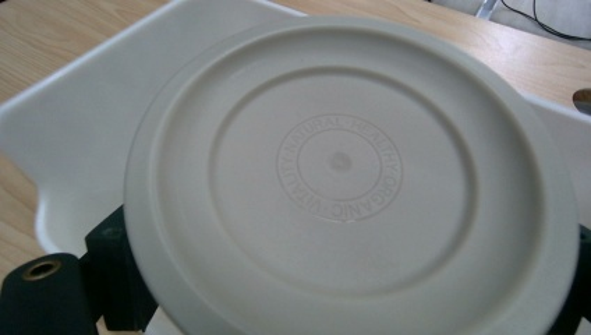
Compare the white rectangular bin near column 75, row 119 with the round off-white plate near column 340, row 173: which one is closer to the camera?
Pretty sure it's the round off-white plate.
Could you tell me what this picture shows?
A round off-white dish with faint circular lettering is seen close up above a white container on a wood-look table, with dark gripper parts at the edges.
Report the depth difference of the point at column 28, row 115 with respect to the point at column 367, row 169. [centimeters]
3.6 centimeters behind.
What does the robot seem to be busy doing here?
Handling a round dish over a bin
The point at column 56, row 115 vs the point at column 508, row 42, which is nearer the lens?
The point at column 56, row 115 sits closer.
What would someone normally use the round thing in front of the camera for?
It looks like a plate or shallow dish, which is normally used for holding food.
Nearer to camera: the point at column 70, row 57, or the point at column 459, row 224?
The point at column 459, row 224 is closer.
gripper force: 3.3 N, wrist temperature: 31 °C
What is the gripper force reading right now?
3.3 N
